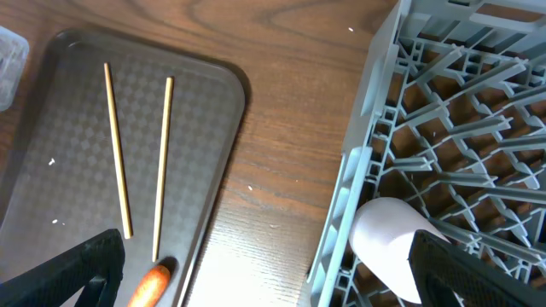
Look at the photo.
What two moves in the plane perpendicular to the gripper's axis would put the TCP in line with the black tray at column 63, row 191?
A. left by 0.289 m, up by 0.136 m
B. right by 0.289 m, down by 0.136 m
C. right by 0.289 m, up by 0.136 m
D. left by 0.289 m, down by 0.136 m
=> D
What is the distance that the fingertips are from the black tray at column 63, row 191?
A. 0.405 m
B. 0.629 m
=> A
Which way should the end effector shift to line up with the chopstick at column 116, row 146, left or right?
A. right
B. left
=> B
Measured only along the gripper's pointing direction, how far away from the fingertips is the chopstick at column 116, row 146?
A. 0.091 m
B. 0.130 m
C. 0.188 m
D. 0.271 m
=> D
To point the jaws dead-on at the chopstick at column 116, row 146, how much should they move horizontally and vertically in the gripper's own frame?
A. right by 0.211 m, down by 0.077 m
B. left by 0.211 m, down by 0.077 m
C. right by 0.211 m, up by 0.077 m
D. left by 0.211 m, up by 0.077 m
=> B
